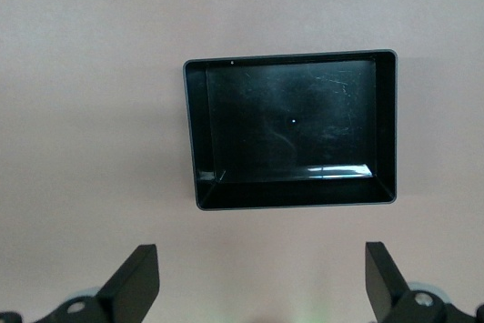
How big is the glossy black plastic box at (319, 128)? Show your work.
Real size: about 32.9 cm
Edge pixels: (190, 134), (395, 126)
Size in the image = sqrt((395 - 190)^2 + (134 - 126)^2) = 205 px
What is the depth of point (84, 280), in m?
0.72
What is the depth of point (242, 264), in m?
0.70
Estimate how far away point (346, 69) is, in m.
0.61
